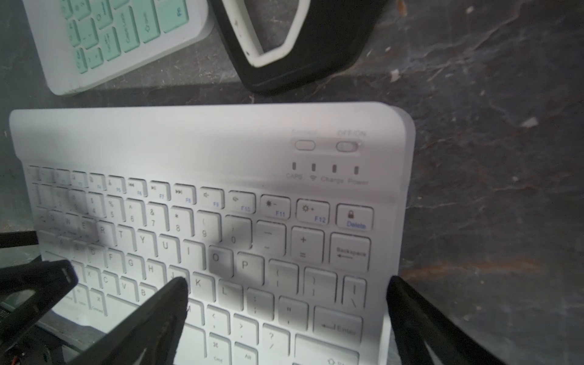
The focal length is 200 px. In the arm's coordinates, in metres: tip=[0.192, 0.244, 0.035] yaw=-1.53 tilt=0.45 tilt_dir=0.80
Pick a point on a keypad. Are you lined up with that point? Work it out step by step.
Keypad: pixel (258, 250)
Where the gripper would land: (290, 290)
Error right in the image ≈ -0.016 m
Error up in the image ≈ 0.016 m
Image right, in the arm's axes = (cos(yaw), sin(yaw)) = (cos(-1.53), sin(-1.53)) = (0.041, -0.999)
Image up, in the arm's axes = (-sin(yaw), cos(yaw)) = (0.999, 0.041)
Move = error right × image right + error up × image up = -0.016 × (0.041, -0.999) + 0.016 × (0.999, 0.041) = (0.015, 0.017) m
Target = tip + move = (0.192, 0.244) + (0.015, 0.017) = (0.207, 0.261) m
Length of the move = √(0.015² + 0.017²) = 0.023 m
Lined up (within 0.02 m)? 0.023 ≥ 0.02, so no
